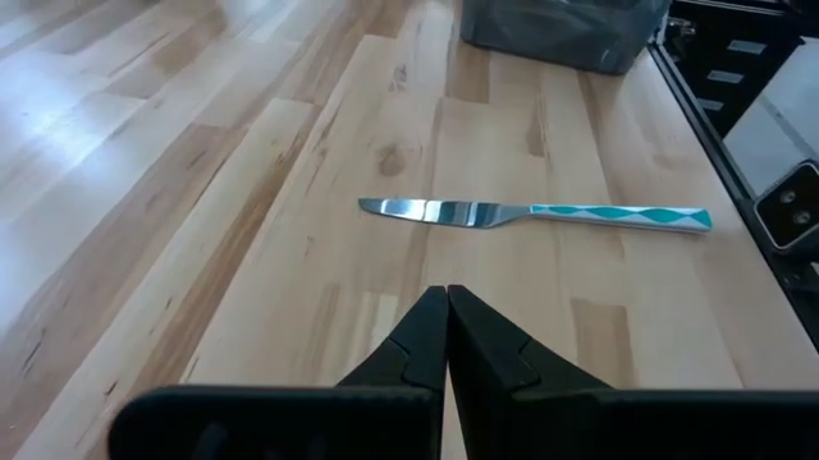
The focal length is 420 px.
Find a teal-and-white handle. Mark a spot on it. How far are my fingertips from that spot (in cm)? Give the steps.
Where the fingertips would meet: at (450, 306), depth ~ 11.0 cm
Teal-and-white handle: at (539, 214), depth ~ 26.9 cm
Ahead = object depth - fingertip depth = 26.9 - 11.0 = 15.9 cm
Right of the fingertips ~ 7.2 cm
Down from the fingertips ~ -3.2 cm
Straight-line distance = sqrt(ahead**2 + right**2 + down**2) = sqrt(15.9**2 + 7.2**2 + (-3.2)**2) = 17.7 cm
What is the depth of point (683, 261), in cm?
25.7
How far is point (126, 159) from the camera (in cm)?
27.1
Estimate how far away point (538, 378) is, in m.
0.061
